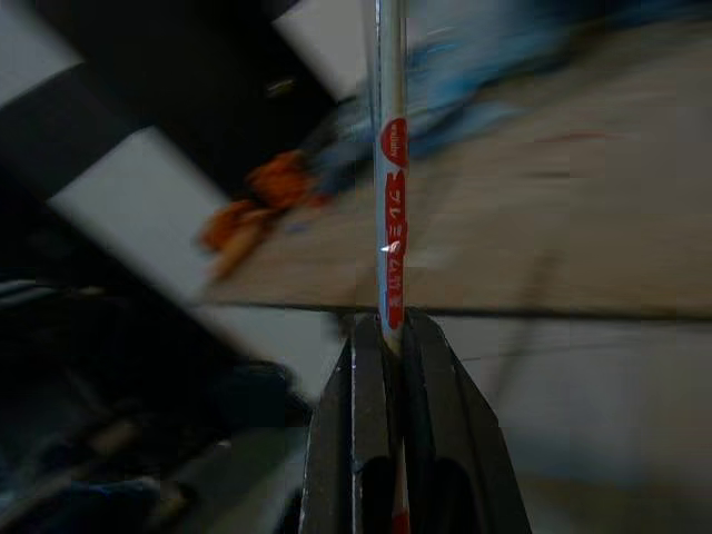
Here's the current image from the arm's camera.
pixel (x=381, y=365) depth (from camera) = 8.2 cm
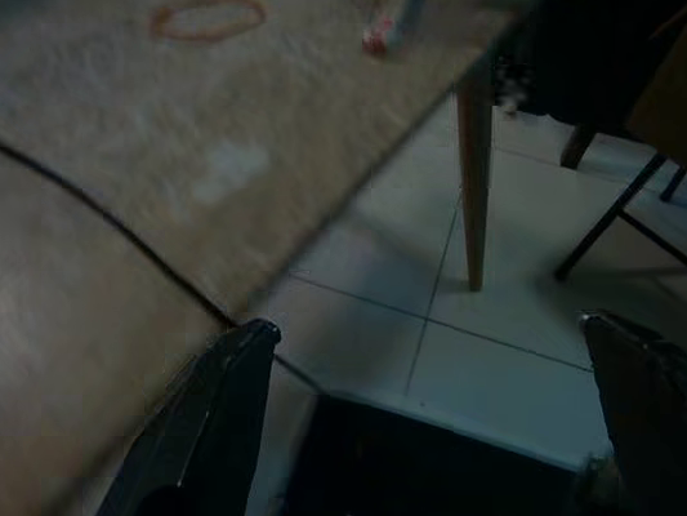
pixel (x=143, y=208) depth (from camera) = 15.6 cm
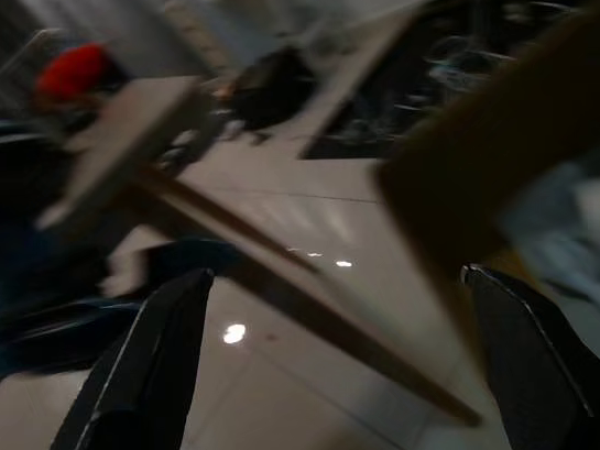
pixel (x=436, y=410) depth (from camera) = 80.7 cm
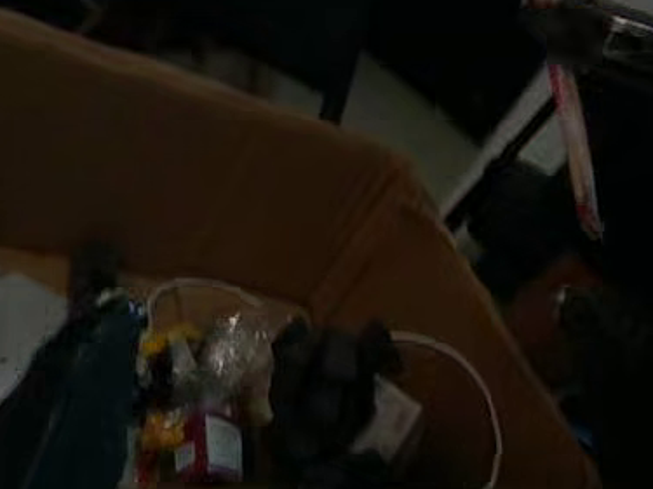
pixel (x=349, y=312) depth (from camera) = 53.8 cm
